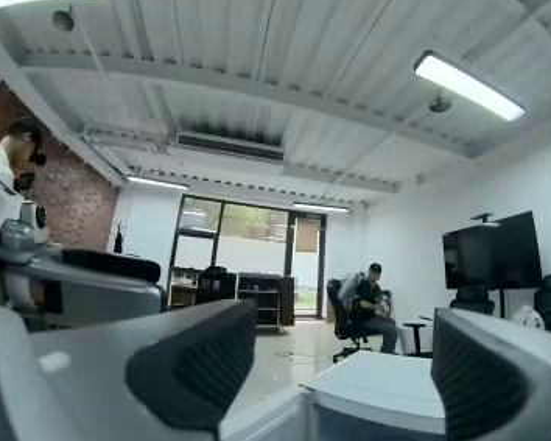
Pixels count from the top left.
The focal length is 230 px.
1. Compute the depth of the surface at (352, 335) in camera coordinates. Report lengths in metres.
2.68
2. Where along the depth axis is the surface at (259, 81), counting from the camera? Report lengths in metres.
2.32
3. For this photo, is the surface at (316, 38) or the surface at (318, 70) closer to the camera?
surface at (316, 38)
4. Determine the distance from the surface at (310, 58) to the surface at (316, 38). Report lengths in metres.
0.23
